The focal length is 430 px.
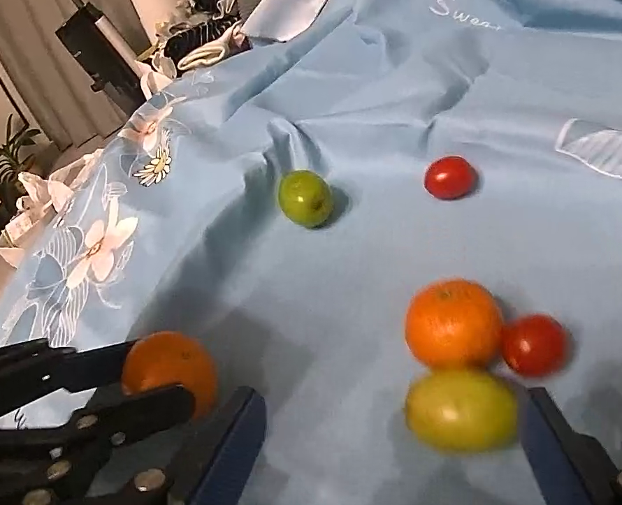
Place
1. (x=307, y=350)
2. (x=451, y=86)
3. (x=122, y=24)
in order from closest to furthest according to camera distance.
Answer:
(x=307, y=350) → (x=451, y=86) → (x=122, y=24)

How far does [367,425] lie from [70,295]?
0.283 metres

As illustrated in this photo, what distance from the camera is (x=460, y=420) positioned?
0.443 ft

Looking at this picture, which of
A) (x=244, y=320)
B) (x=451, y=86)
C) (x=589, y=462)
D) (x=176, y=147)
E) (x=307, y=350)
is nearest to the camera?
(x=589, y=462)

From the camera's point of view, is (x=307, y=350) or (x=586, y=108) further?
(x=586, y=108)

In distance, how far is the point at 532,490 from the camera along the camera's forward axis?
12.7 cm

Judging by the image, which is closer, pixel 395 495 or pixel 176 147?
pixel 395 495

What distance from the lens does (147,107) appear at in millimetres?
548

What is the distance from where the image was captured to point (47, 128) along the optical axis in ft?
6.665

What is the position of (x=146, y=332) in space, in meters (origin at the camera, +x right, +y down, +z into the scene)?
(-0.094, 0.042, 0.227)

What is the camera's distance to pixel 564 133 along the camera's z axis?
0.693ft

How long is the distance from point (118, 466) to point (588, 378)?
237mm

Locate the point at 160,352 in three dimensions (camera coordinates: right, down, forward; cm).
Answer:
(-6.9, 4.3, 18.1)

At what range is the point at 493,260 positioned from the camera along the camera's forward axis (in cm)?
20.9

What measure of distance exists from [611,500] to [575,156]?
209mm

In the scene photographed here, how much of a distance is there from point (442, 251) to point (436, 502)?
0.132 metres

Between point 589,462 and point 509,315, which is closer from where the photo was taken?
point 589,462

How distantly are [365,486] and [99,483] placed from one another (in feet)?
0.473

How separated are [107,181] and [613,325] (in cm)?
43.8

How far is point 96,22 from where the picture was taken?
109.6cm

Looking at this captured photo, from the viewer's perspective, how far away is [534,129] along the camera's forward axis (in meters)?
0.223

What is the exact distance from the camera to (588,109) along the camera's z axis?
25.4 cm

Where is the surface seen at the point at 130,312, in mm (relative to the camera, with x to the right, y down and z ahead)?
(-130, 40, 284)
